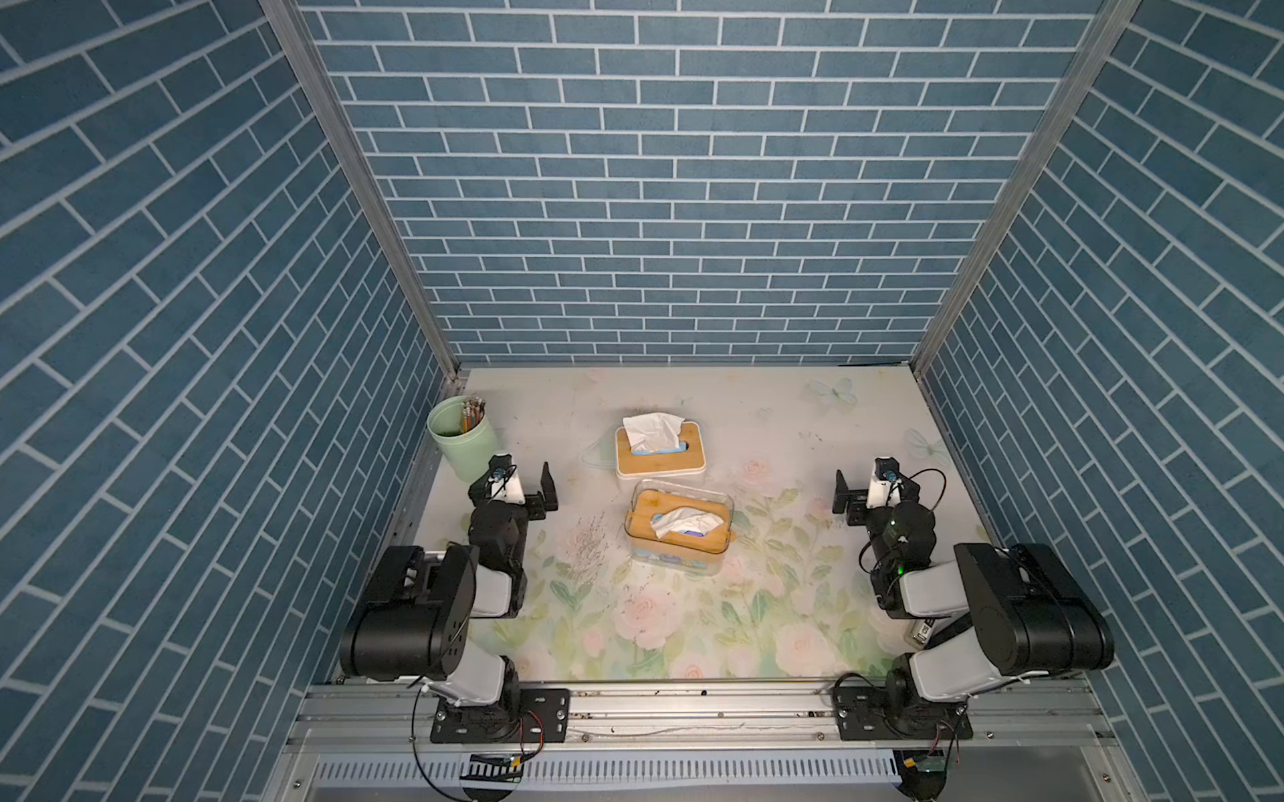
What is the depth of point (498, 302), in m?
1.119
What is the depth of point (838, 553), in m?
0.925
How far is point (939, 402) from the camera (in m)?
1.200
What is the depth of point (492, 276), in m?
1.070
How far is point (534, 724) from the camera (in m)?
0.737
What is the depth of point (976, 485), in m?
1.066
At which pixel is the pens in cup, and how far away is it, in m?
(471, 411), 0.906 m
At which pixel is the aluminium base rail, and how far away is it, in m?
(793, 714), 0.768 m
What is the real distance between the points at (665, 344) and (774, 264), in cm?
32.6
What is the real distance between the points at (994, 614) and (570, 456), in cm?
79.3
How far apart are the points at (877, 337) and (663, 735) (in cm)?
96.9
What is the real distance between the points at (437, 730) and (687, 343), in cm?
89.3
